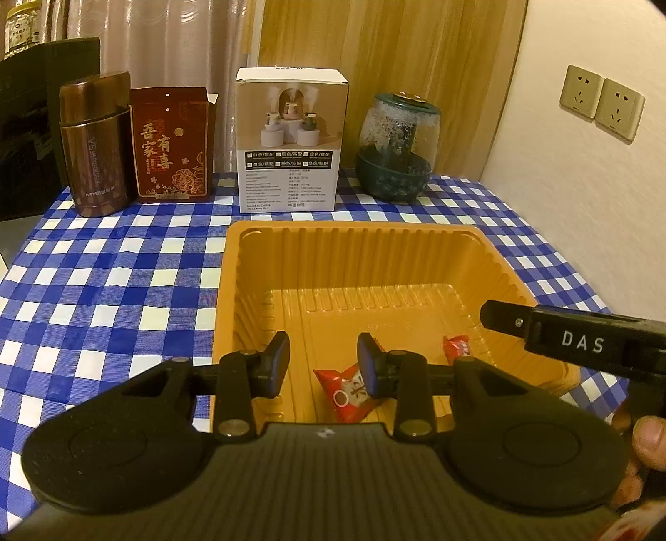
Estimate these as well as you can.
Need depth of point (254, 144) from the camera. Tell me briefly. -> 352 mm or so.
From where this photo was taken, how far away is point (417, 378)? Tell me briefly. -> Roughly 83 mm from the viewpoint.
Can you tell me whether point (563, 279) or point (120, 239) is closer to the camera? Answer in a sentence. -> Point (120, 239) is nearer the lens.
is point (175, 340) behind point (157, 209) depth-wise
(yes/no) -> No
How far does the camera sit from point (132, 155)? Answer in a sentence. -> Its depth is about 344 mm.
